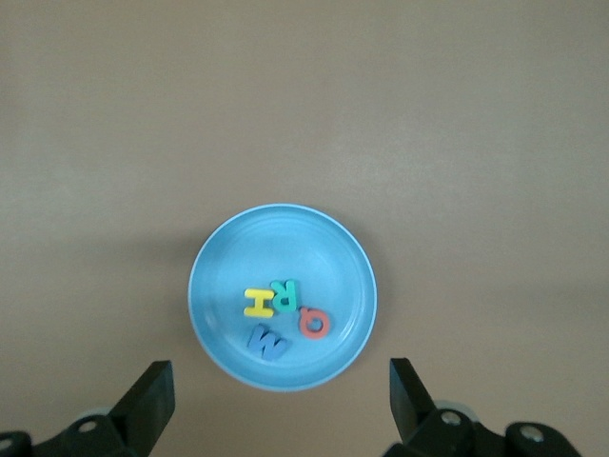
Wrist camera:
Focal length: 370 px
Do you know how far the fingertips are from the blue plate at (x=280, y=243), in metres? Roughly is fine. 0.24
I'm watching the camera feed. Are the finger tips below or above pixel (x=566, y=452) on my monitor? above
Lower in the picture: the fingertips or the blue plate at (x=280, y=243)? the fingertips
